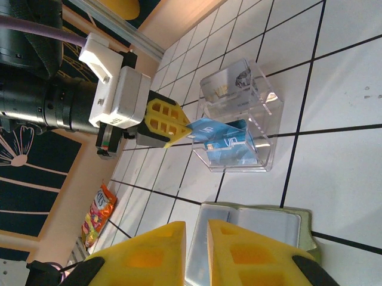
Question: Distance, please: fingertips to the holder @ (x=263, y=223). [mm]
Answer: 163 millimeters.

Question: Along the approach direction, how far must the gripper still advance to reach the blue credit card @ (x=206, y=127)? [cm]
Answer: 19.4 centimeters.

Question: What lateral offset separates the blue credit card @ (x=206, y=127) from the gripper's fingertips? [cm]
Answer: 1.6 centimeters right.

